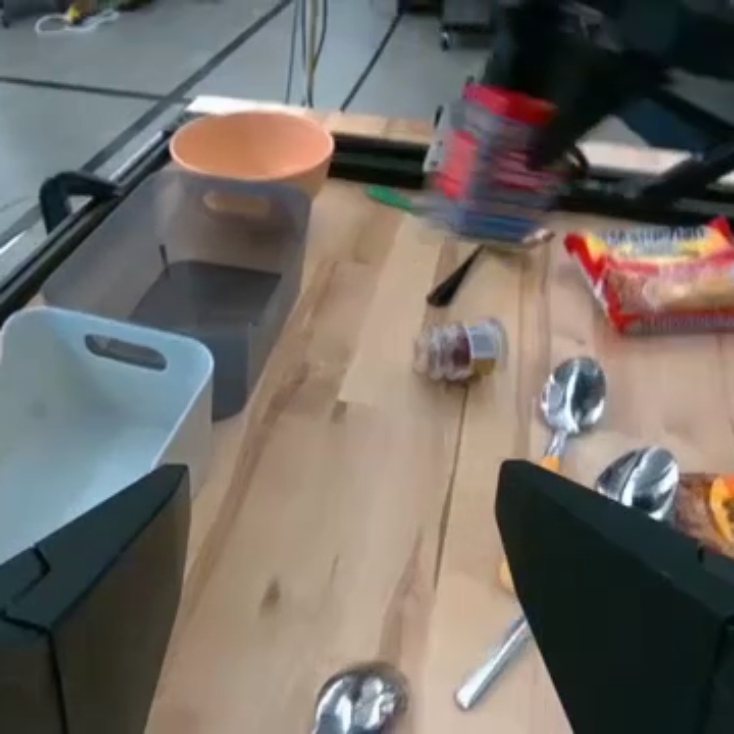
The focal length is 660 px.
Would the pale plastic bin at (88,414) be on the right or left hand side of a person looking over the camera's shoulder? left
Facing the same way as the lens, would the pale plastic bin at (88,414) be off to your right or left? left
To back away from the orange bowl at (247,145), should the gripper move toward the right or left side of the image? right
